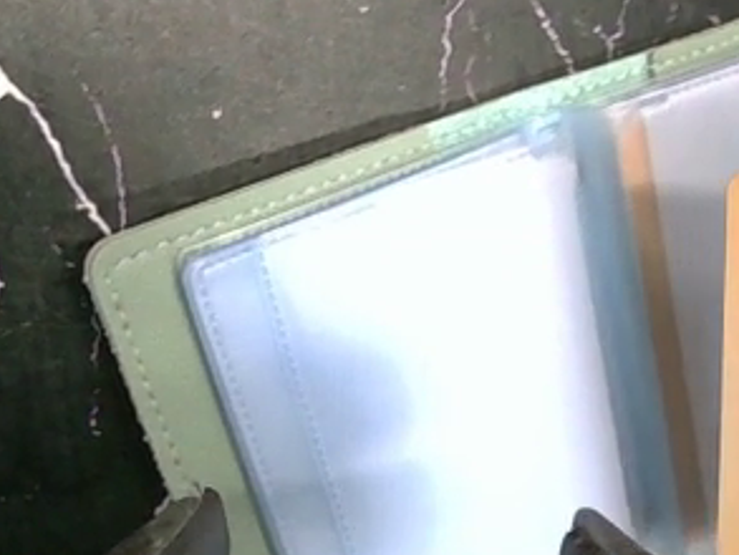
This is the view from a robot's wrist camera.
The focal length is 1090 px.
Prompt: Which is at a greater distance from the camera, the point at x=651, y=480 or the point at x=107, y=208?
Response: Of the point at x=651, y=480 and the point at x=107, y=208, the more distant from the viewpoint is the point at x=651, y=480.

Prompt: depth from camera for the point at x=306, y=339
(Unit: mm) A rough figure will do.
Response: In camera coordinates, the point at x=306, y=339 has a depth of 164 mm.

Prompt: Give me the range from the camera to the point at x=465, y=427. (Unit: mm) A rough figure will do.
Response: Relative to the camera, the point at x=465, y=427 sits at a depth of 186 mm.

